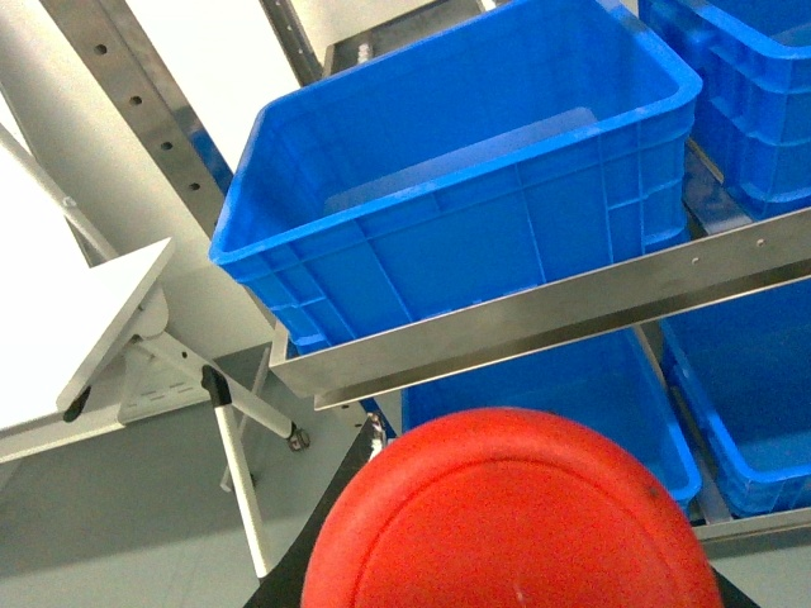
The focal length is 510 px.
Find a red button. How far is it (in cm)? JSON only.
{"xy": [507, 519], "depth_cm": 7.4}
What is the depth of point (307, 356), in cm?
53.6
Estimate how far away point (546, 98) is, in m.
0.668
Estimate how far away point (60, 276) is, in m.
1.204
